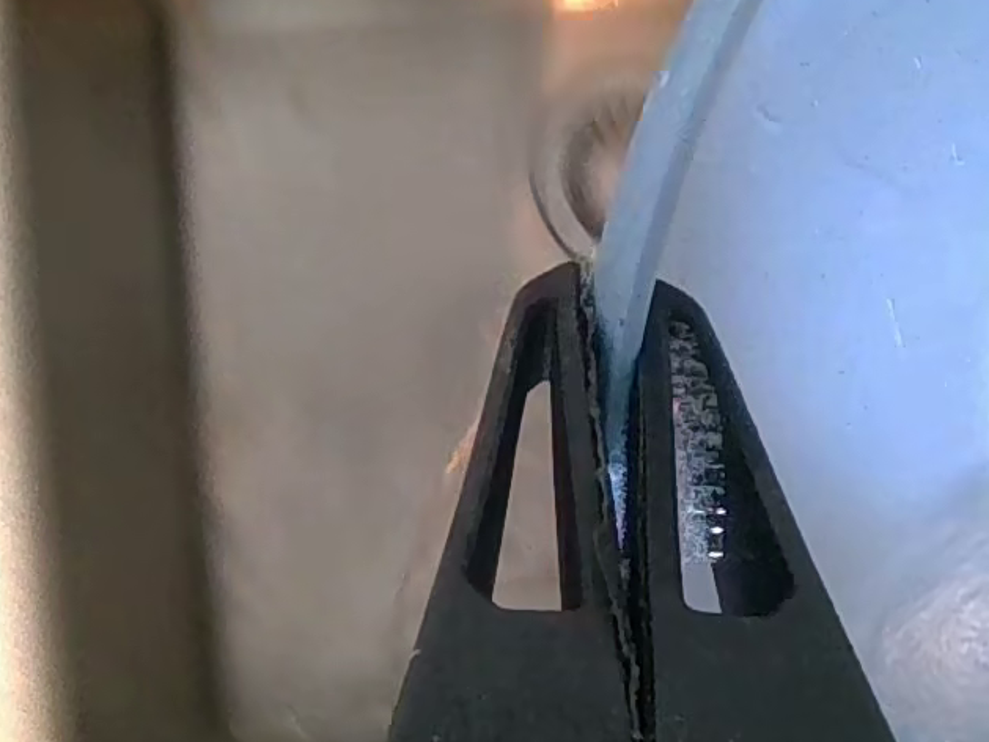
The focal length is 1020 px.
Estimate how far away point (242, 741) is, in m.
0.484
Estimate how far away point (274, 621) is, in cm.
50.1
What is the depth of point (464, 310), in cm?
52.2
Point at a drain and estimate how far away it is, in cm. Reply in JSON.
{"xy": [579, 159], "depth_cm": 53.3}
